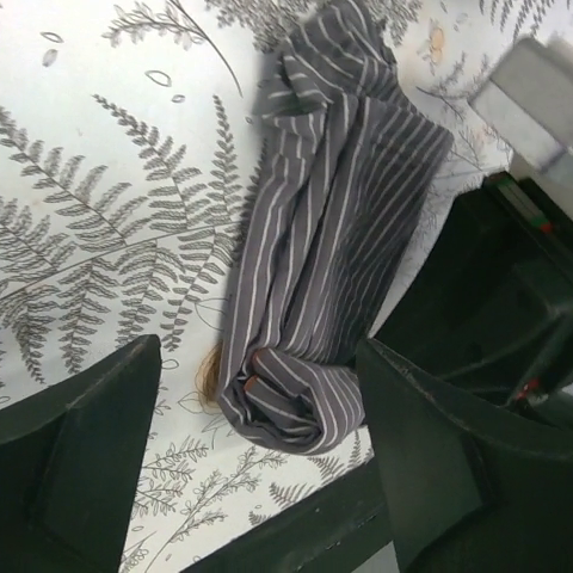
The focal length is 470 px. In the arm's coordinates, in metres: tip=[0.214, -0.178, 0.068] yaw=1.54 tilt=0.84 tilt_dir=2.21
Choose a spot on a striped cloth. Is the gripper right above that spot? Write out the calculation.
Striped cloth: at (355, 160)
Spot straight below the gripper: (174, 298)
Offset right in the picture ≈ 0.070 m
Offset up in the picture ≈ 0.050 m
Picture right, in the arm's axes = (cos(yaw), sin(yaw)) = (cos(1.54), sin(1.54)) = (0.031, 1.000)
Picture up, in the arm's axes = (-sin(yaw), cos(yaw)) = (-1.000, 0.031)
Move = offset right × picture right + offset up × picture up = 0.070 × (0.031, 1.000) + 0.050 × (-1.000, 0.031) = (-0.048, 0.072) m
Goal = tip + move = (0.214, -0.178) + (-0.048, 0.072) = (0.166, -0.106) m
Length of the move = √((-0.048)² + 0.072²) = 0.087 m
Lined up (within 0.02 m)? 0.087 ≥ 0.02, so no
